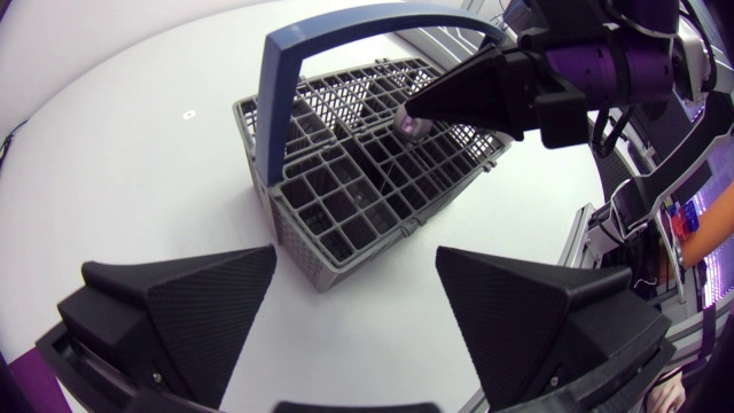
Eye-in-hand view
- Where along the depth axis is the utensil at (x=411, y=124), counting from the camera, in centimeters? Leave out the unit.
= 17.9
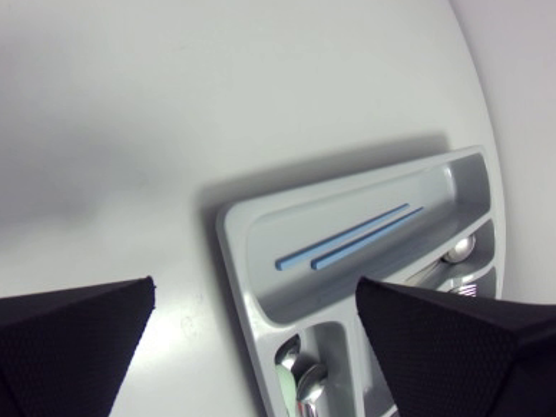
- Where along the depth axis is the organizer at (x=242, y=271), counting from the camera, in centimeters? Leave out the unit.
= 18.7
